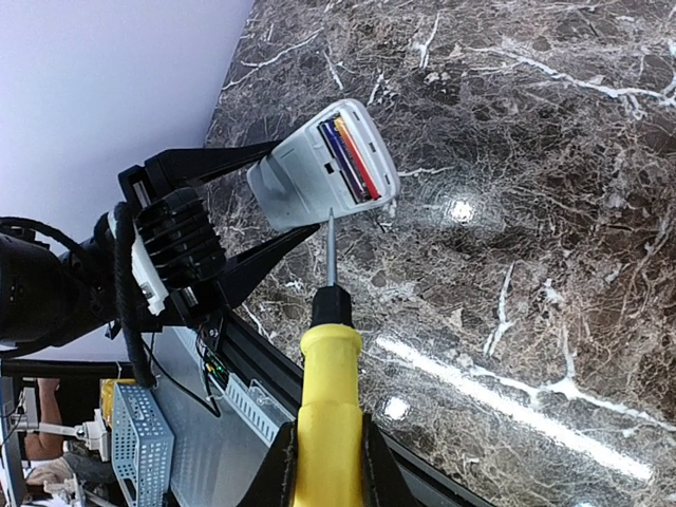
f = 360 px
which is nearer, pixel (467, 192) or pixel (358, 475)
1. pixel (467, 192) 2. pixel (358, 475)
2
Length of the straight line joining pixel (49, 445) and pixel (247, 262)?
1. 65.3 centimetres 2. 133.0 centimetres
2
distance from camera to pixel (187, 38)?
1. 101.9 centimetres 2. 61.4 centimetres
2
What's the depth of pixel (493, 70) in this frame?
1. 26.4 centimetres 2. 14.7 centimetres
1
